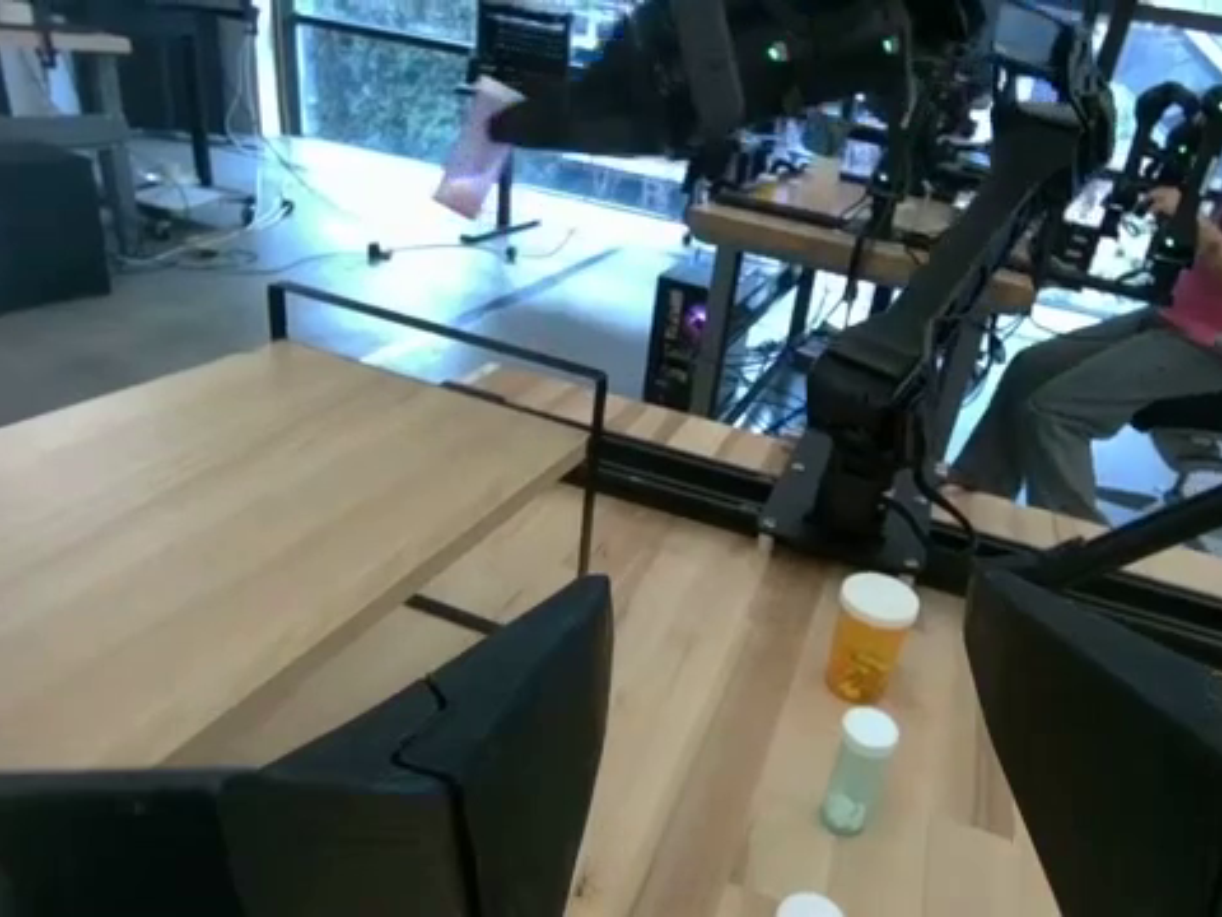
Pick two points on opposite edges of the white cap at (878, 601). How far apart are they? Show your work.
Actual span: about 4.5 cm
Endpoints: (841, 601), (917, 601)
Apparent span = 917 - 841 = 76 px
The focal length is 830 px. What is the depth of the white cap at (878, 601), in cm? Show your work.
Depth = focal length * actual span / apparent span = 830 * 4.5 / 76 = 49.1 cm
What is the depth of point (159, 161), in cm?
375.2
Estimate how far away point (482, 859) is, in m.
0.064
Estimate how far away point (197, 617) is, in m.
0.258
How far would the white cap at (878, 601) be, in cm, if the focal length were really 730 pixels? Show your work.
Depth = focal length * actual span / apparent span = 730 * 4.5 / 76 = 43.2 cm
